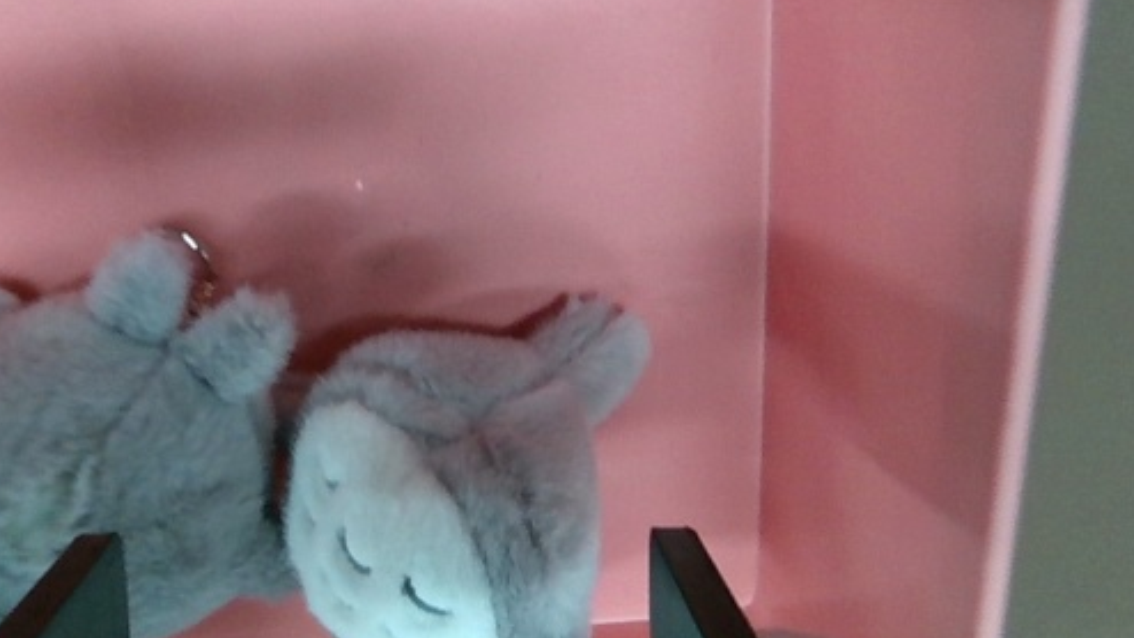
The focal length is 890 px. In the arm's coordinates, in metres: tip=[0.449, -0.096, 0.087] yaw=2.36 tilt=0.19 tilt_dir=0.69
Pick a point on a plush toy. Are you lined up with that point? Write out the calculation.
Plush toy: pixel (444, 494)
Where the gripper would land: (400, 428)
Offset right in the picture ≈ 0.010 m
Offset up in the picture ≈ -0.010 m
Picture right, in the arm's axes = (cos(yaw), sin(yaw)) = (cos(2.36), sin(2.36)) = (-0.710, 0.704)
Picture up, in the arm's axes = (-sin(yaw), cos(yaw)) = (-0.704, -0.710)
Move = offset right × picture right + offset up × picture up = 0.010 × (-0.710, 0.704) + (-0.010) × (-0.704, -0.710) = (0.000, 0.014) m
Target = tip + move = (0.449, -0.096) + (0.000, 0.014) = (0.449, -0.082) m
Distance to move = √(0.000² + 0.014²) = 0.014 m
Lined up (within 0.02 m)? 0.014 < 0.02, so yes
